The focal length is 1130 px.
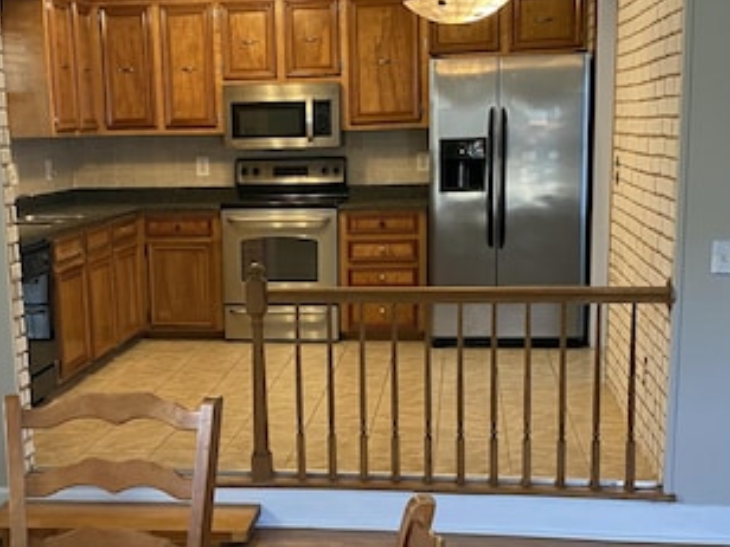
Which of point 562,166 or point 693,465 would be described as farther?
point 562,166

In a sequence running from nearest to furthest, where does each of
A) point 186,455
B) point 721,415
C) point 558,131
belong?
point 721,415 → point 186,455 → point 558,131

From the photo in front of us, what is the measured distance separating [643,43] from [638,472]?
5.89 feet

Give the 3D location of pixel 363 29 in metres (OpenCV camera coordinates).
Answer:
(-0.01, -1.52, 7.21)

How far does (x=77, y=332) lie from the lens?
6106mm

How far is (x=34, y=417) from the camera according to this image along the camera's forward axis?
84.9 inches

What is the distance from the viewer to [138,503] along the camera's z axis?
4360 mm

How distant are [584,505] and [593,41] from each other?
345 centimetres

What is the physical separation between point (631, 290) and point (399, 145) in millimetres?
3846

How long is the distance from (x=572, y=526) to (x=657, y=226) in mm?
1201

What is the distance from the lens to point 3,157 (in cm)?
422

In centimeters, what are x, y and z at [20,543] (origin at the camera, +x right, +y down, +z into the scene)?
(-69, 54, 219)

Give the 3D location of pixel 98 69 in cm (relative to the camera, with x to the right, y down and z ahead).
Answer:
(-172, -131, 730)

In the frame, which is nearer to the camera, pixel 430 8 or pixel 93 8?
pixel 430 8

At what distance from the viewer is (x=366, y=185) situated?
7749 millimetres

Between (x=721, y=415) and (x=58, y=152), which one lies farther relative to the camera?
(x=58, y=152)

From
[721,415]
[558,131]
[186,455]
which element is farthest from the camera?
[558,131]

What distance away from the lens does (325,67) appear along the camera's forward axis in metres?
7.26

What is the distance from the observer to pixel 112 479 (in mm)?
2129

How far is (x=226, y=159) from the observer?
25.7 feet

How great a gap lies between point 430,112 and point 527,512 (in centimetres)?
325

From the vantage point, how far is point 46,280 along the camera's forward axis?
18.6ft

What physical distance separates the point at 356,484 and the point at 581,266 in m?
2.95
